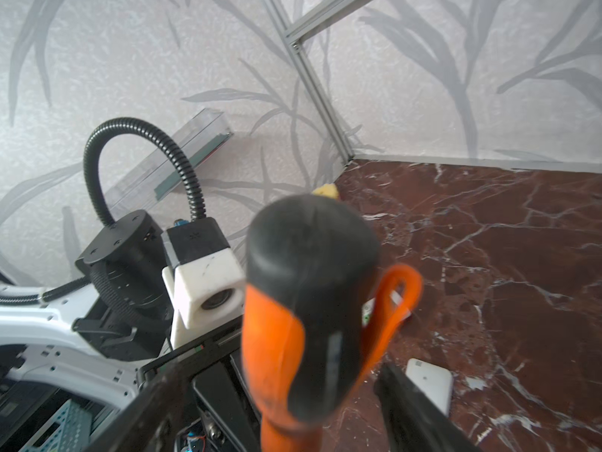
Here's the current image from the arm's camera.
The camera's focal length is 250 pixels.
Operator: Quick sanity check: the spot at [242, 46] more than 0.29 m out from the camera? (Y/N)
Robot: Y
Operator: distance camera the spot at [231, 207]
I need it in m. Leave out the unit.
Robot: 0.77
Operator: Distance between the spot at [144, 192] and the spot at [304, 154] please
I need it in m. Leave out the unit.
Robot: 0.49
Operator: The spot at [231, 207] from the spot at [552, 26], distance, in m? Leave out the unit.
Robot: 0.71
Operator: Tell me how far it is between the spot at [242, 46] and the spot at [551, 39]. I need it in m. Leave out the unit.
Robot: 0.62
